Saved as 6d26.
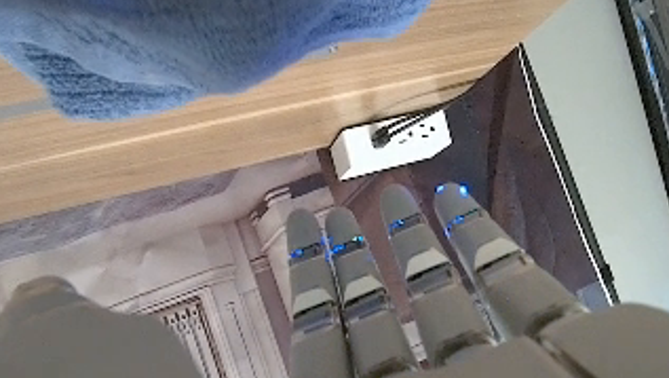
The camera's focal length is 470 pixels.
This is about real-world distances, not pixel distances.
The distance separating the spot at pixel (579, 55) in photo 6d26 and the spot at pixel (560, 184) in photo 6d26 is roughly 1.17m.
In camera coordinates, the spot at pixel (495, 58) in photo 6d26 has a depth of 0.52m.
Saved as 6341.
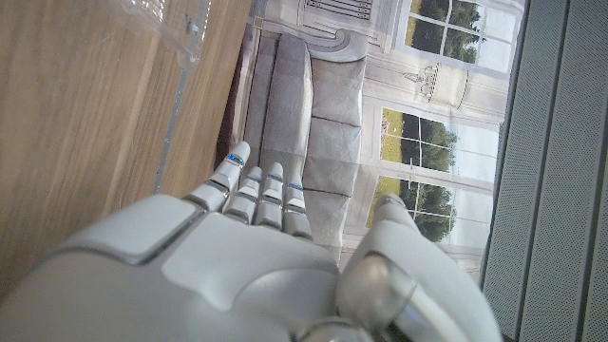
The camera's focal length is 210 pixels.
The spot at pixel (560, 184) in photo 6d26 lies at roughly 0.72m from the camera.
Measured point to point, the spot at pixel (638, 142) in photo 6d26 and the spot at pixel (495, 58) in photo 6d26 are 1.47m apart.
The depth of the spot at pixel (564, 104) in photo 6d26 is 1.66m.
